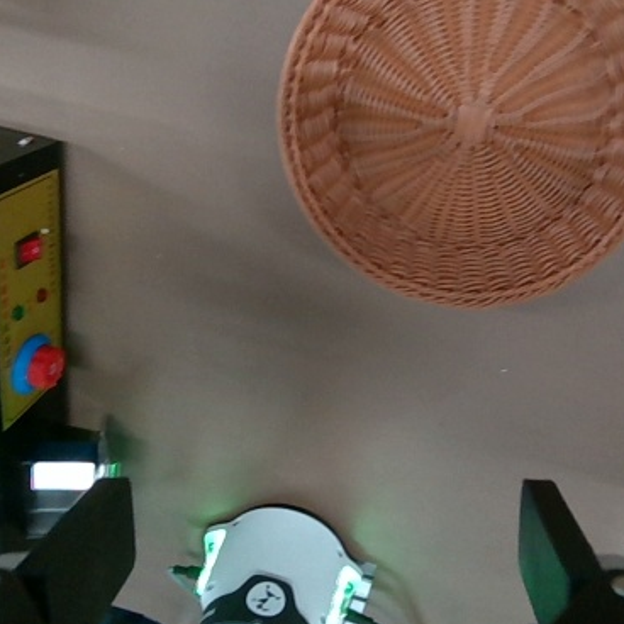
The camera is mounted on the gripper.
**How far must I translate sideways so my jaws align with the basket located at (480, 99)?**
For the basket located at (480, 99): 9 cm to the right.

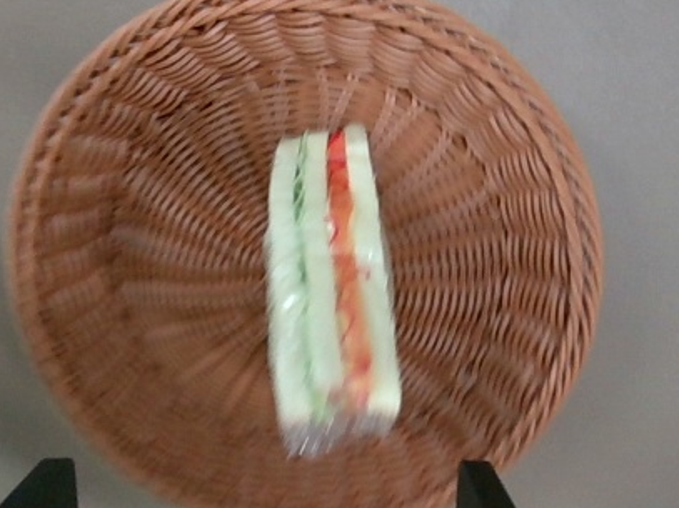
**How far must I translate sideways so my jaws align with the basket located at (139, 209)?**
For the basket located at (139, 209): 9 cm to the left.

